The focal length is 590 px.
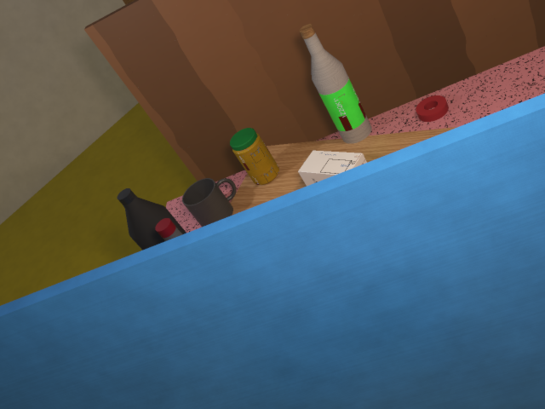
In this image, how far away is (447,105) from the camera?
1.347m

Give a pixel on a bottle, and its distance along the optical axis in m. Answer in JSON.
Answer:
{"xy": [335, 90], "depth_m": 1.330}

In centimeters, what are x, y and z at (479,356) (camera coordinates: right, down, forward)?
(27.5, 20.2, 78.9)

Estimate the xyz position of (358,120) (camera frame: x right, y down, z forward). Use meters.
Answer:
(0.200, -0.196, 1.387)

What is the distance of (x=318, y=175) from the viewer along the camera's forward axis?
1274 millimetres

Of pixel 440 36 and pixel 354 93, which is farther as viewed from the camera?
pixel 440 36

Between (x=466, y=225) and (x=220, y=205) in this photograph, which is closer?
(x=466, y=225)

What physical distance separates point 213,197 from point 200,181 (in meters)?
0.079

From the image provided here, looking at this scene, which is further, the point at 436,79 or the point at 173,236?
the point at 436,79

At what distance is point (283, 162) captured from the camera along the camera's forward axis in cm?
150.9

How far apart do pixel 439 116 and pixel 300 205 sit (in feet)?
2.716

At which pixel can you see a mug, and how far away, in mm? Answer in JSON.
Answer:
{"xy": [211, 204], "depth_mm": 1401}

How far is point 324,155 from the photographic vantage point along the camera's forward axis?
1302mm

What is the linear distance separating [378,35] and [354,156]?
1.665ft

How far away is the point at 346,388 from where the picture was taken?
0.836 meters

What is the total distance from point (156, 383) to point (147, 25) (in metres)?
1.054

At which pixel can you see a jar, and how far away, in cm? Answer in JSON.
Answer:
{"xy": [254, 156], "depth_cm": 141.6}

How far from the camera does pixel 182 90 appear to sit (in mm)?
1700

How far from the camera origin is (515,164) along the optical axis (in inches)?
22.91

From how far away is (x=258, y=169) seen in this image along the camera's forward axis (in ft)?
4.725
